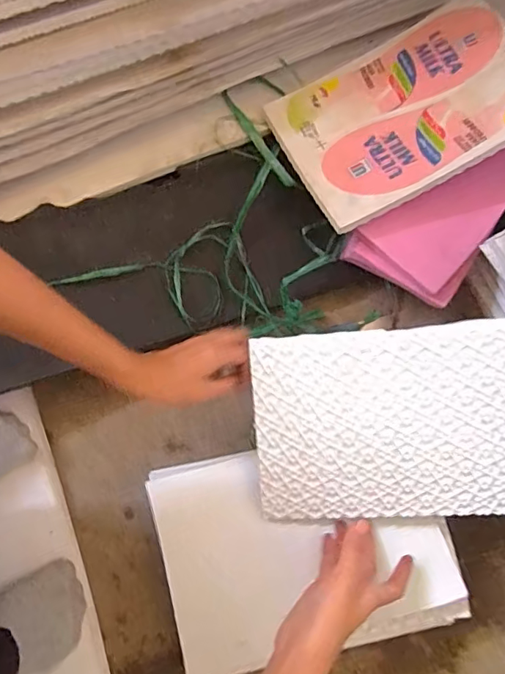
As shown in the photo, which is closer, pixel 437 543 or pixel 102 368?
pixel 102 368

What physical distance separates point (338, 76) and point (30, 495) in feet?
1.93

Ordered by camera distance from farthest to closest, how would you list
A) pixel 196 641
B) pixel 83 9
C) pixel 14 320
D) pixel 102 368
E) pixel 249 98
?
pixel 249 98, pixel 83 9, pixel 196 641, pixel 102 368, pixel 14 320

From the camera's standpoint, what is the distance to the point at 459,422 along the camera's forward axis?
45.3 cm

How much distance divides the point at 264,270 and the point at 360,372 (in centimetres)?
19.0

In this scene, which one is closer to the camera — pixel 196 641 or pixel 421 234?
pixel 196 641

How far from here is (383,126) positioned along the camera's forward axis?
558mm

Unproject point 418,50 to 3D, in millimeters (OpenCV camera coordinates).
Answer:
(188, -325, 575)

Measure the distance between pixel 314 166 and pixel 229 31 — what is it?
0.17 meters

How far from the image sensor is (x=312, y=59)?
613 mm

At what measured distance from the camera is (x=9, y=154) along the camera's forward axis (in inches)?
21.49

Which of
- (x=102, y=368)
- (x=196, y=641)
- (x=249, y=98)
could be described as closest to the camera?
(x=102, y=368)

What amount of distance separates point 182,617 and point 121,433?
0.20m

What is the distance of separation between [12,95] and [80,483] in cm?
42.1

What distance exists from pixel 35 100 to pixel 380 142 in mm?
373

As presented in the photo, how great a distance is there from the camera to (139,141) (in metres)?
0.59

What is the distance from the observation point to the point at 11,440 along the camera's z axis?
0.53 metres

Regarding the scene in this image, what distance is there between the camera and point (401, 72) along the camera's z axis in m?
0.57

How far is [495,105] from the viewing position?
531mm

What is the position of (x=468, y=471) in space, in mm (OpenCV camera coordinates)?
(198, 123, 466)

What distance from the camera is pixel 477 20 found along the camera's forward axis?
57.1 centimetres

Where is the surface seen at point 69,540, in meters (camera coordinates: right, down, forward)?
(-0.200, 0.221, 0.537)

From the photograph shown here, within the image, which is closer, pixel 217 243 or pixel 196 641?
pixel 196 641
